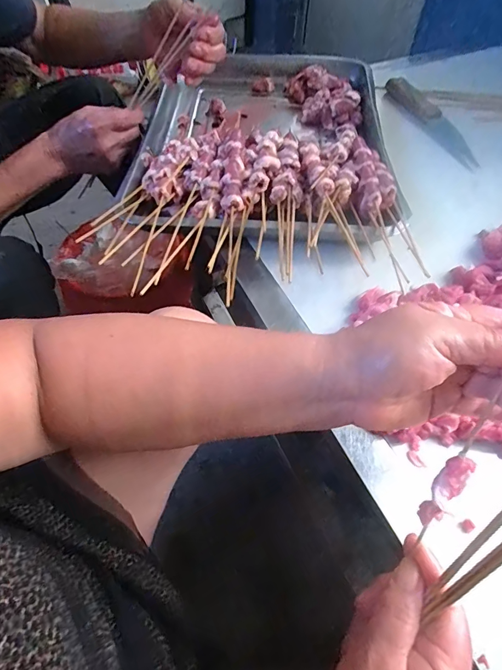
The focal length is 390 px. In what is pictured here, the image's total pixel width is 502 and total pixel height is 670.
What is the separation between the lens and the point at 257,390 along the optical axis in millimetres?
239

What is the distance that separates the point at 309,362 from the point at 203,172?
30.6 centimetres

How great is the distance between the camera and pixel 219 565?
2.552 feet

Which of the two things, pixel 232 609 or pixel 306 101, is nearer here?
pixel 306 101

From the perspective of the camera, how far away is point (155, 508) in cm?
38.2

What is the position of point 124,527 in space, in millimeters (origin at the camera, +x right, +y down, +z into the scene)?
(-114, 173, 351)

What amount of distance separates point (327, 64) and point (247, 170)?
331mm

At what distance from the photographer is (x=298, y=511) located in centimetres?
80.0

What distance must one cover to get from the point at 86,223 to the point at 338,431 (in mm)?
743

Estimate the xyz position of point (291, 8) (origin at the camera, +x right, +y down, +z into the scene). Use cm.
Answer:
(17.2, -139.6, 166.4)

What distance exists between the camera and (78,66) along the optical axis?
2.157 ft

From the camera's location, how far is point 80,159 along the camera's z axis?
1.666ft

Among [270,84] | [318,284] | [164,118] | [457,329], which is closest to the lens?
[457,329]

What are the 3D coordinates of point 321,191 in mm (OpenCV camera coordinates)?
(76, -154, 417)

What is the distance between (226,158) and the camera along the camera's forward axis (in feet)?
1.48

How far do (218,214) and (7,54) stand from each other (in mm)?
1157

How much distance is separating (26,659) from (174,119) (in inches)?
24.52

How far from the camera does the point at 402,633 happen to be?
0.22m

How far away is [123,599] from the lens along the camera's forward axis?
322mm

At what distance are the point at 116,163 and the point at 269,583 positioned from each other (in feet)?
2.54

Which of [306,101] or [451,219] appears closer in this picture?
[451,219]

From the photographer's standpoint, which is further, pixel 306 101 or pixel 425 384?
pixel 306 101

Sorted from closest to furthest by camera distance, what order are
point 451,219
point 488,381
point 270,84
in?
point 488,381
point 451,219
point 270,84
